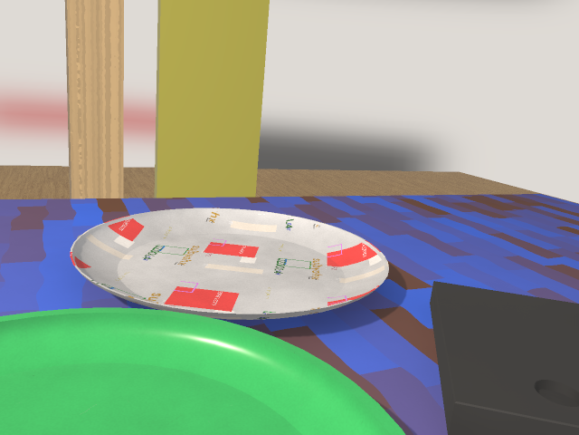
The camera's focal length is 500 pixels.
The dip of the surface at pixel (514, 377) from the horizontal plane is 0 degrees.
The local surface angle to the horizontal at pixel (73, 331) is 50 degrees.
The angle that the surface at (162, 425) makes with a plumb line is 90 degrees.
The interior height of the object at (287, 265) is 1.3 cm.
